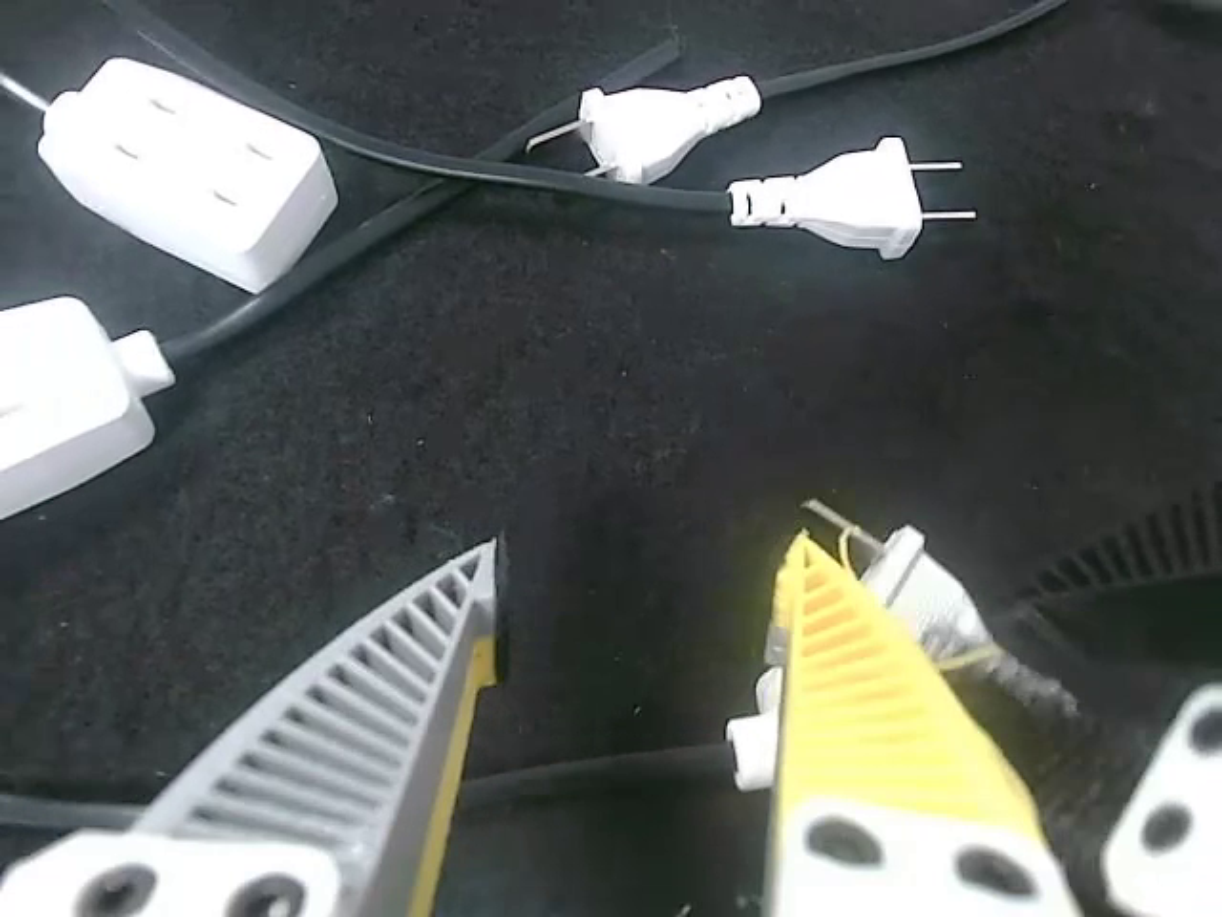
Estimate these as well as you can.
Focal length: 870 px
Does the plug seen at (210, 180) surpass 2 centimetres in width? yes
Say the depth of the plug seen at (210, 180). Roughly is fine. Don't use digits. sixteen centimetres
Estimate the physical length of the plug seen at (210, 180) from the picture. Roughly is fine. Don't use digits. five centimetres
